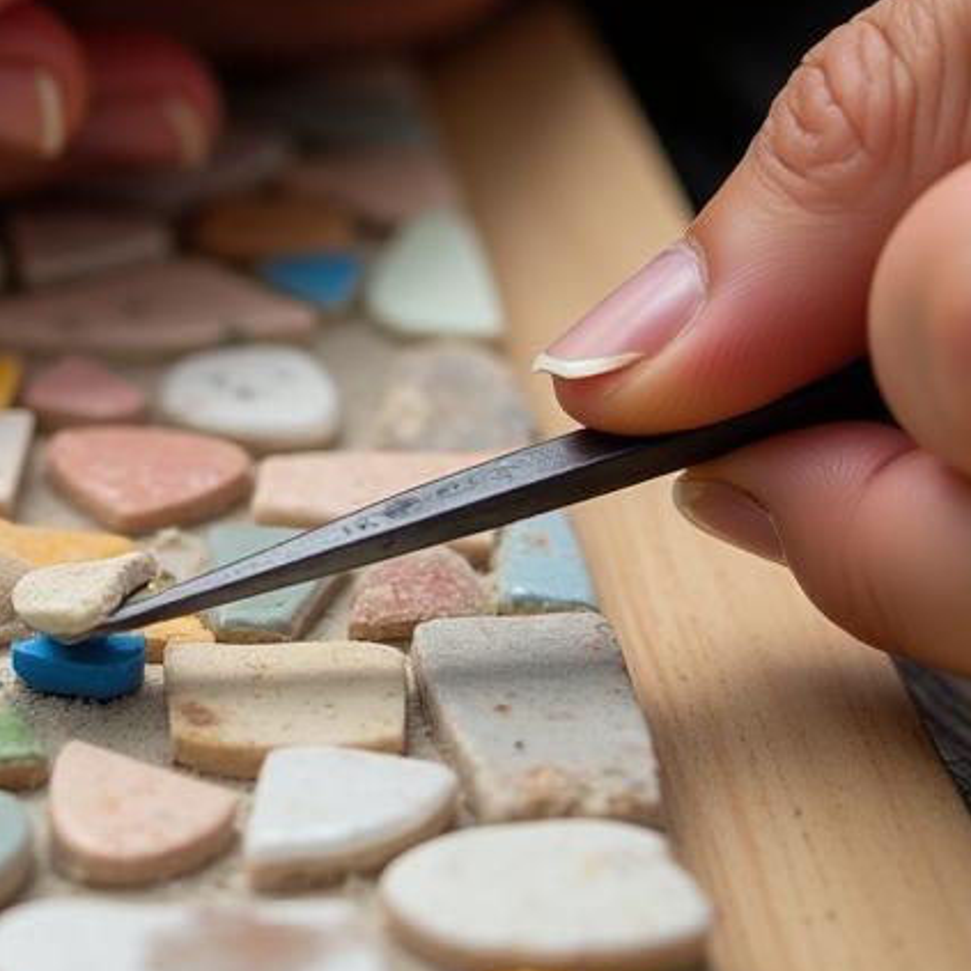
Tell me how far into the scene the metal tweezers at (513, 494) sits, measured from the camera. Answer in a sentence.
The distance from the camera to the metal tweezers at (513, 494) comes out to 0.277 m.
